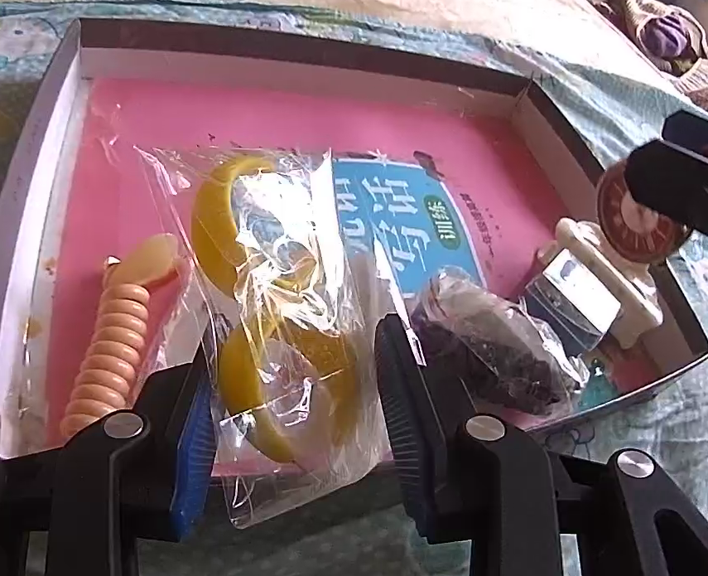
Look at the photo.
Query: What's the range from the camera to the spot at pixel (143, 317), in millimetres?
Result: 160 mm
Query: the depth at the spot at pixel (403, 416), in millimetres?
Result: 93 mm
Query: Would you say the spot at pixel (96, 94) is behind the spot at pixel (306, 245), depth-wise, from the camera's view?
Result: Yep
Query: Which would the camera see as farther away: the spot at pixel (633, 302) or the spot at pixel (16, 304)?
Result: The spot at pixel (633, 302)
Query: how about the spot at pixel (281, 449), is it farther than 40 mm from the camera
Result: Yep
Query: Estimate how far the spot at pixel (633, 302) lies from the spot at pixel (306, 245) in the physical scene. (in millimetres)
Result: 185 mm
